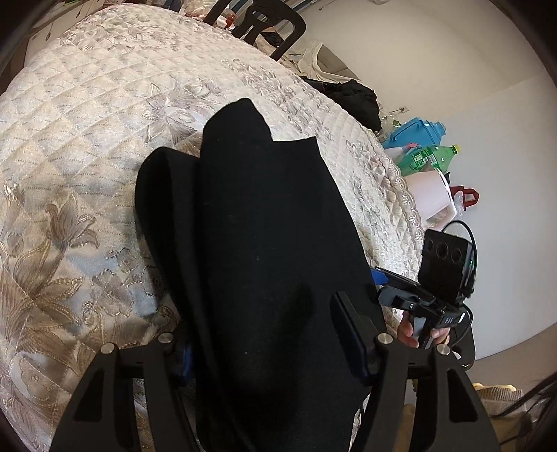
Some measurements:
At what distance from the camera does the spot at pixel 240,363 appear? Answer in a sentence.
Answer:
The z-distance from the camera to the spot at pixel 240,363 is 8.4cm.
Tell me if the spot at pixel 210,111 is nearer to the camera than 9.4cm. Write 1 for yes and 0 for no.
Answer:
0
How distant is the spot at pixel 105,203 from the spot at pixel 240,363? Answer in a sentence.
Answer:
The distance from the spot at pixel 240,363 to the spot at pixel 105,203 is 10.7cm.
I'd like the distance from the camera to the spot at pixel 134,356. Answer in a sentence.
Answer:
In camera coordinates, the spot at pixel 134,356 has a depth of 6.1cm.
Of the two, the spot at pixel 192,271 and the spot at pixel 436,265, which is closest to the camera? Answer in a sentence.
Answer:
Measured from the camera, the closer of the spot at pixel 192,271 and the spot at pixel 436,265 is the spot at pixel 192,271.
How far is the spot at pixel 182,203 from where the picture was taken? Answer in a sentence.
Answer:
The spot at pixel 182,203 appears at a camera distance of 10.0cm.
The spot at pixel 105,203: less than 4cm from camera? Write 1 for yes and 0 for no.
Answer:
0
